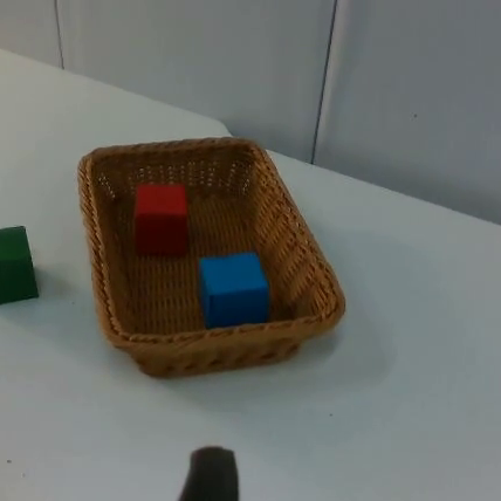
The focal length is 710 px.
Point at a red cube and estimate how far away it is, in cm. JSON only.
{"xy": [159, 204], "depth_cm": 66.6}
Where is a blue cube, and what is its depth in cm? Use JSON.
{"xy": [233, 280], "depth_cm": 58.5}
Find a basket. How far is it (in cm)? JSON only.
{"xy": [240, 205], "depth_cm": 75.0}
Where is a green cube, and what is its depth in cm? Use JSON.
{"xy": [4, 263], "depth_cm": 62.6}
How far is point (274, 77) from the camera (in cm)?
83.9
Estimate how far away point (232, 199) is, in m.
0.759
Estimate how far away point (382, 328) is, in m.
0.635
